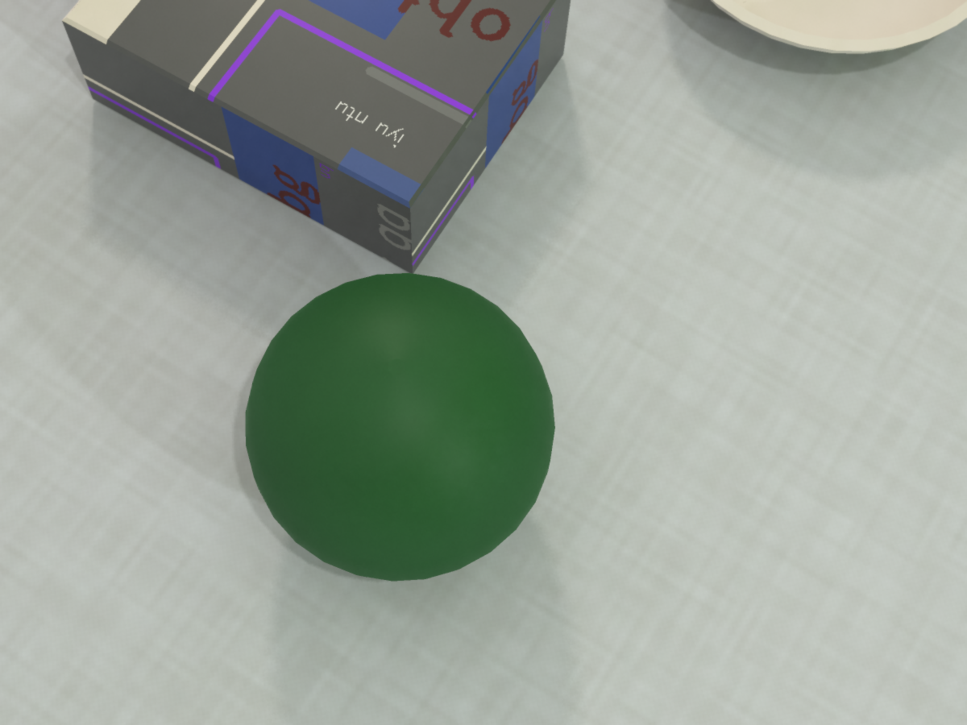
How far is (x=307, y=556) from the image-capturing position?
28.8 centimetres

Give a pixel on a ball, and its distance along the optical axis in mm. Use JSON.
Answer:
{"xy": [400, 426], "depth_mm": 241}

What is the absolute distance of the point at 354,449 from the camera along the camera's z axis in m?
0.242

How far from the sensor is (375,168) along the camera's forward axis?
0.288 metres

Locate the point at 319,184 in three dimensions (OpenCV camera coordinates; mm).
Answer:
(-34, -36, 299)

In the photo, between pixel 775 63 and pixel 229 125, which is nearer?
pixel 229 125

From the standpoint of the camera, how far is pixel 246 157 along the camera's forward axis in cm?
30.8

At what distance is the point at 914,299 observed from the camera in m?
0.314

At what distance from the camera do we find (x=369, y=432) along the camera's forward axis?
9.49 inches

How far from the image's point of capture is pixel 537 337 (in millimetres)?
308

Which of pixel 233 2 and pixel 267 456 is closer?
pixel 267 456

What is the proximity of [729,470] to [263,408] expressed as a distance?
0.329 feet

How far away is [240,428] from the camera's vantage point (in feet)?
0.979

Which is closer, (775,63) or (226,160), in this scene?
(226,160)

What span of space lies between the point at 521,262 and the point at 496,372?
0.229 feet

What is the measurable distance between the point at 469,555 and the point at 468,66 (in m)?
0.103

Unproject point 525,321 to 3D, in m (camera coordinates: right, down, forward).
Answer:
(0.009, -0.009, 0.309)

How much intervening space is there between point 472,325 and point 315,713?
8.3 centimetres
